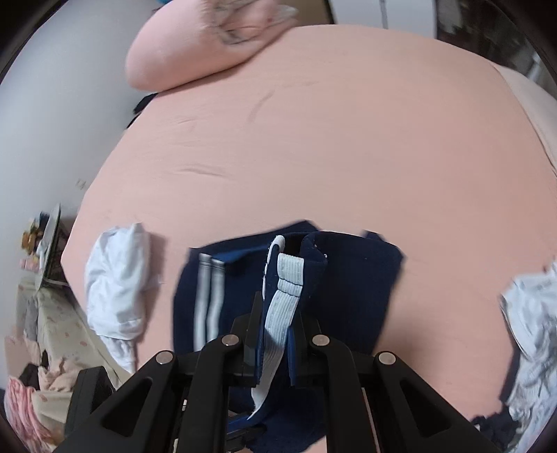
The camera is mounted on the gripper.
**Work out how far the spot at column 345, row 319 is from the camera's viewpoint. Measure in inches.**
It's 9.5 inches away.

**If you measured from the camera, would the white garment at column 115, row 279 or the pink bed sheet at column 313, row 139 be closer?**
The white garment is closest.

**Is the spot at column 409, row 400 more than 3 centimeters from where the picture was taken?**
yes

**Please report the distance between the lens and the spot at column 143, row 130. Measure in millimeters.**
I'd say 691 millimeters.

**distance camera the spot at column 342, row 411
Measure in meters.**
0.050 meters from the camera.

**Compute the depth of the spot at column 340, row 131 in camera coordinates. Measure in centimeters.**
Maybe 38.2 centimeters.

